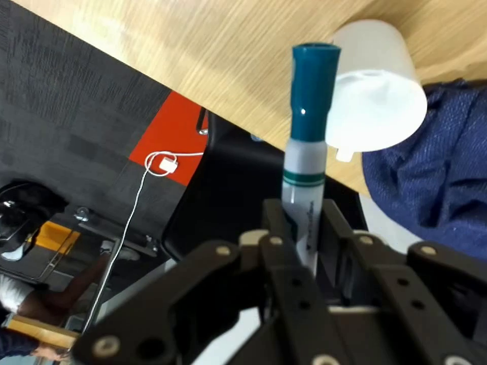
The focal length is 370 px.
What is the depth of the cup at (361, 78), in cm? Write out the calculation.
Actual size ~ 11.6 cm
Edges: (342, 27), (387, 148)
Size in the image = sqrt((387 - 342)**2 + (148 - 27)**2) = 129 px
Depth = focal length * actual size / size in the image = 370 * 11.6 / 129 = 33.3 cm
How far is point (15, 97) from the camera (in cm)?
161.8
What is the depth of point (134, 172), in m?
1.937
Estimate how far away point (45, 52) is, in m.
1.395
